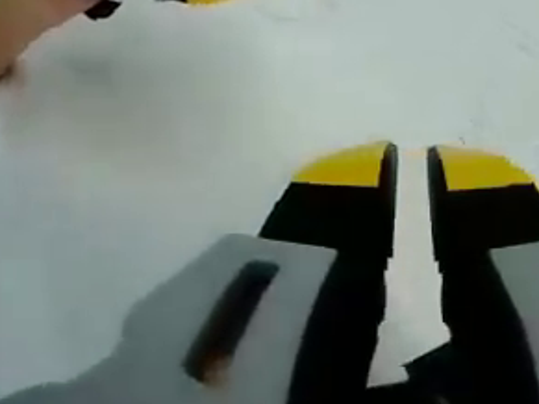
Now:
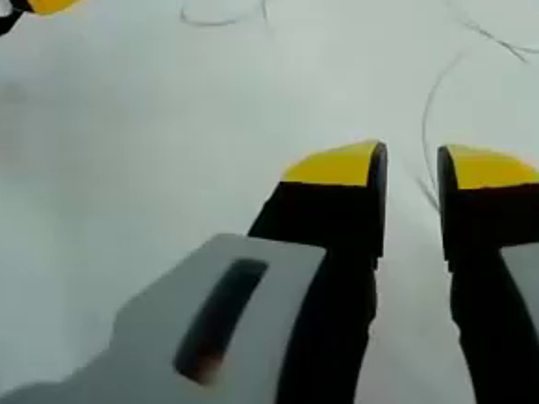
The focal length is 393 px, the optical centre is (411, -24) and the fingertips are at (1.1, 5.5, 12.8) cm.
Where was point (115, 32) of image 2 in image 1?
[172, 25]
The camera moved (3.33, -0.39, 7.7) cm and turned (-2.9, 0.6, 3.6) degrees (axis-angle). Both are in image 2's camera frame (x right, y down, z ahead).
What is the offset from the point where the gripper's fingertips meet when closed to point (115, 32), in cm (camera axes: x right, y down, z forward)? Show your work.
In image 1: (172, 25)
Lens distortion: too large to triangulate
Depth: about 23.8 cm
Right of the camera: about -22.9 cm
Down from the camera: about 4.3 cm
Offset = (right, down, depth) - fingertips = (-22.9, 4.3, 23.8) - (1.1, 5.5, 12.8) = (-24.0, -1.2, 11.0) cm
Between the fingers? no
